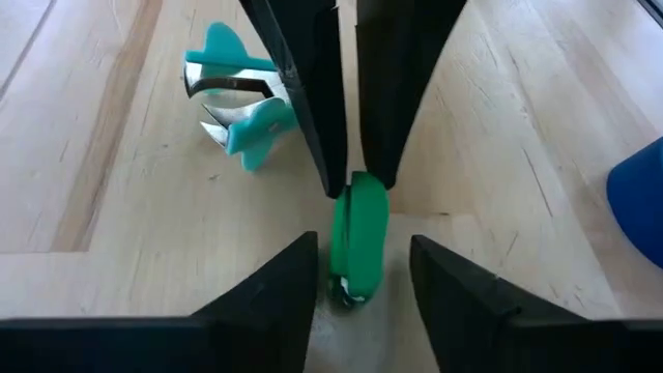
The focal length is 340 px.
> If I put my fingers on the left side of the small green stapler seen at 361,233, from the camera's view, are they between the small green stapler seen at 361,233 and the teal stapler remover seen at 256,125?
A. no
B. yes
B.
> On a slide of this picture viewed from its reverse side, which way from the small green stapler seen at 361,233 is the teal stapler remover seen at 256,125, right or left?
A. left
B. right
B.
